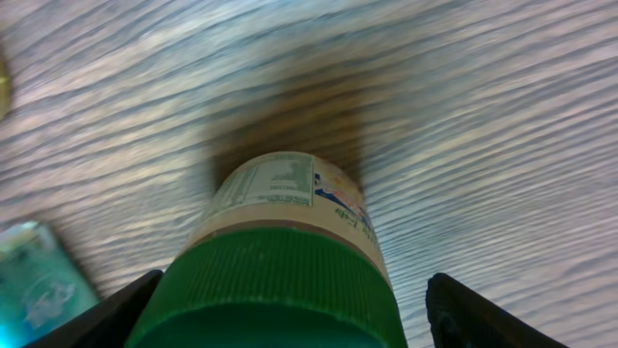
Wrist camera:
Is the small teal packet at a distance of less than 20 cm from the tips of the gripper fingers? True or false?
True
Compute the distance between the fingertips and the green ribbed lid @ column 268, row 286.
Measured from the fingertips, the green ribbed lid @ column 268, row 286 is 3.2 cm away.
